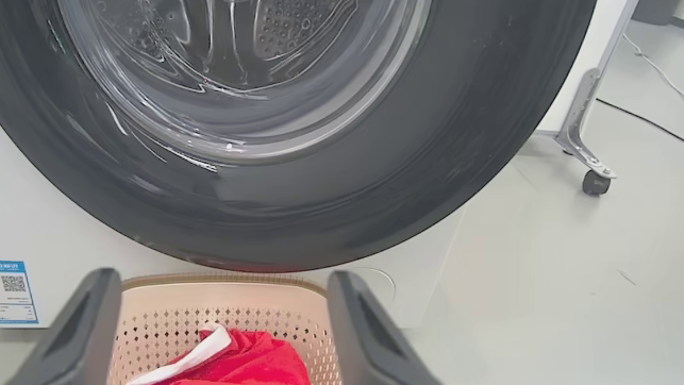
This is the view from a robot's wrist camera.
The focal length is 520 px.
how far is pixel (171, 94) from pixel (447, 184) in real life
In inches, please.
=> Approx. 11.1 in.
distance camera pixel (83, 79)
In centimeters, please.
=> Approx. 46.1 cm.
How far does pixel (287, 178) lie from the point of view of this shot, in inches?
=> Approx. 20.0 in.
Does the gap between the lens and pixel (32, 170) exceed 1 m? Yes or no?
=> No.
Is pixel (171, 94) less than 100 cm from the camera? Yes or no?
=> Yes.
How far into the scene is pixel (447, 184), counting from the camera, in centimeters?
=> Approx. 43.8 cm.
